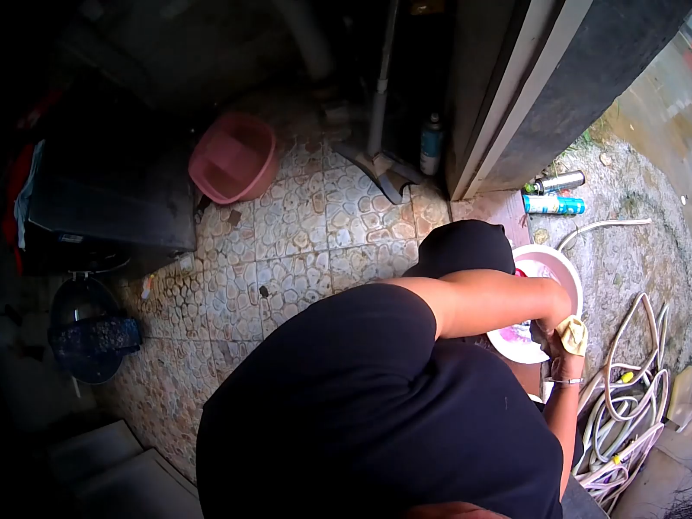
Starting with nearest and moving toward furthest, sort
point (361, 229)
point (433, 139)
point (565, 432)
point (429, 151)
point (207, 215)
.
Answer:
point (565, 432) < point (433, 139) < point (429, 151) < point (361, 229) < point (207, 215)

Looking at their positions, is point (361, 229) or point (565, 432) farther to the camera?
point (361, 229)

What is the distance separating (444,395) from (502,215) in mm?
785

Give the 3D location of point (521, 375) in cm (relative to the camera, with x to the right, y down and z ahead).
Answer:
(56.0, 38.2, 67.0)

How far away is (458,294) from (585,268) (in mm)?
929

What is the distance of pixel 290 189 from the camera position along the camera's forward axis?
3.137ft

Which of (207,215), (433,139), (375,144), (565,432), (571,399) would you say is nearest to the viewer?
(565,432)

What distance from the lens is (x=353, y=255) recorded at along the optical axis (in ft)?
2.875

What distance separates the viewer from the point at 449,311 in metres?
0.255

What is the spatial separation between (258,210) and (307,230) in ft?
0.758

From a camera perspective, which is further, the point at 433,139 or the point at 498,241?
the point at 433,139

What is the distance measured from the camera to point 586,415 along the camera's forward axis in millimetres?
602

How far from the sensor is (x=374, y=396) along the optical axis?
0.128 metres

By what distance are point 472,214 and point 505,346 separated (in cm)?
43.8

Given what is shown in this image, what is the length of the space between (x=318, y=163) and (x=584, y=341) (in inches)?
37.62

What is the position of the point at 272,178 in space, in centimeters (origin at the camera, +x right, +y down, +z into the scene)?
(-29.3, -31.2, 98.2)

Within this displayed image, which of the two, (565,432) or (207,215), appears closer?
(565,432)

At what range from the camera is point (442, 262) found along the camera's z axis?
0.356m

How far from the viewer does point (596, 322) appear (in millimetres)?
690

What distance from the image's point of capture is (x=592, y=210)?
0.730 metres

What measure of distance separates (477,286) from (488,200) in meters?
0.637

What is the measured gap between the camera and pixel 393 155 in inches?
34.19

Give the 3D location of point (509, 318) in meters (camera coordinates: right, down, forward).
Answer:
(0.198, 0.073, 0.276)
